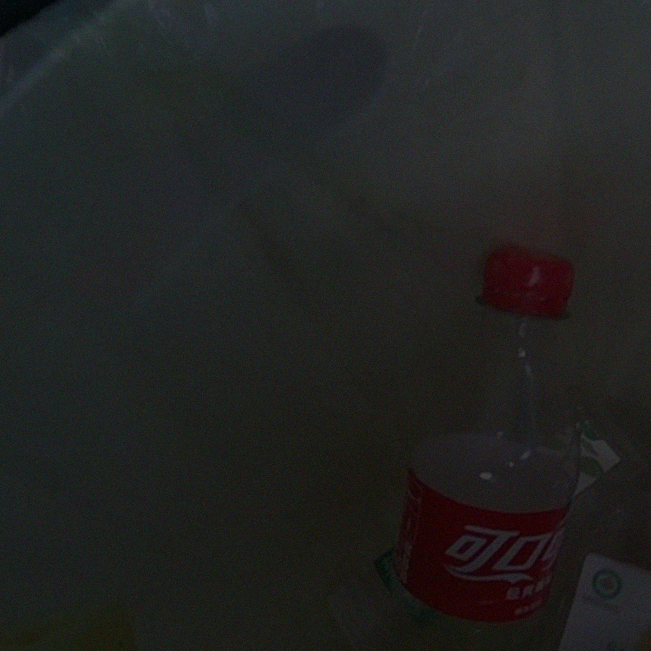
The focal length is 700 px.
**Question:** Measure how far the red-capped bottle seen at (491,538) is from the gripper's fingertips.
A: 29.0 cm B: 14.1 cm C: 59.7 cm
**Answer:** B

